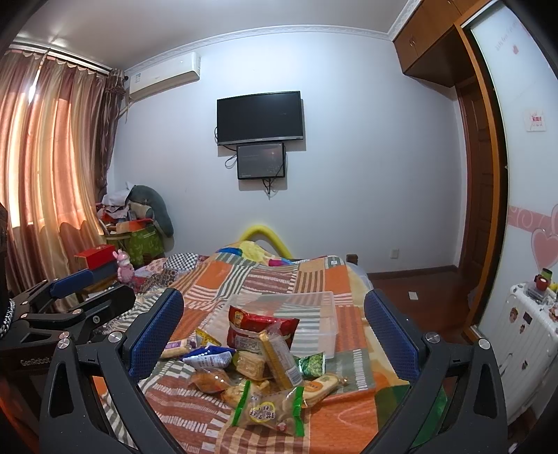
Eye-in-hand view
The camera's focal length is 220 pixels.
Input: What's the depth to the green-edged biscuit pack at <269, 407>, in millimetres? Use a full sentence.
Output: The green-edged biscuit pack at <269, 407> sits 215 millimetres from the camera.
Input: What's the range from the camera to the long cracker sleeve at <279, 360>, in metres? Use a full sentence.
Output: The camera is separated from the long cracker sleeve at <279, 360> by 0.287 metres.
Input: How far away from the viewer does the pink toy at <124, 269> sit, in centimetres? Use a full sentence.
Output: The camera is separated from the pink toy at <124, 269> by 106.9 centimetres.
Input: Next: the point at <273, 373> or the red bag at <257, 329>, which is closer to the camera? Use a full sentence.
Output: Of the red bag at <257, 329> and the point at <273, 373>, the one nearer the lens is the point at <273, 373>.
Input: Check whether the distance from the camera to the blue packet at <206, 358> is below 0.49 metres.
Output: Yes
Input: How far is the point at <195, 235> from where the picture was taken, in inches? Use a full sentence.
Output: The camera is separated from the point at <195, 235> by 76.5 inches.
